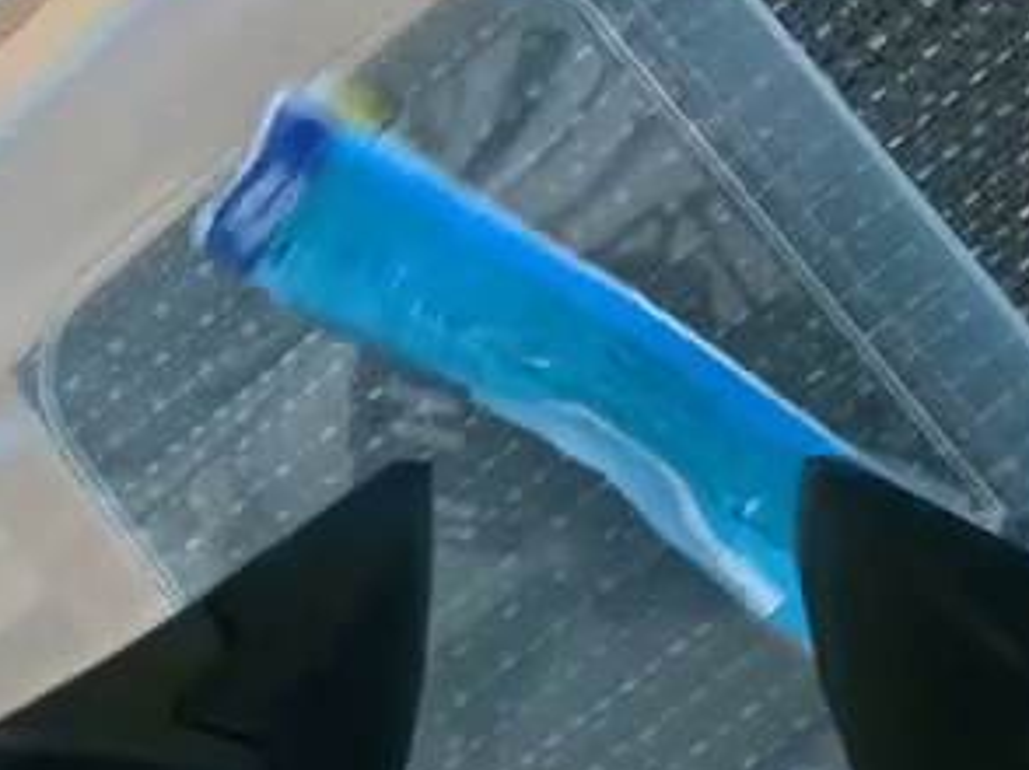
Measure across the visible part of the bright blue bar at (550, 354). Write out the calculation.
Actual size ≈ 2.8 cm
Opposite edges: (508, 420), (604, 274)
Size in pixels = √((604 - 508)² + (420 - 274)²) = 175 px
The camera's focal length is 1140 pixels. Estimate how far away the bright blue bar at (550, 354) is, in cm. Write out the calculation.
Depth = focal length · actual size / size in pixels = 1140 · 2.8 / 175 = 18.2 cm
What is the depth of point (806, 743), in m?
0.188
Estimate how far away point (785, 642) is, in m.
0.189
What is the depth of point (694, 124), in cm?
19.4
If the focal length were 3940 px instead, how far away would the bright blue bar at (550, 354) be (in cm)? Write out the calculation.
Depth = focal length · actual size / size in pixels = 3940 · 2.8 / 175 = 63.0 cm
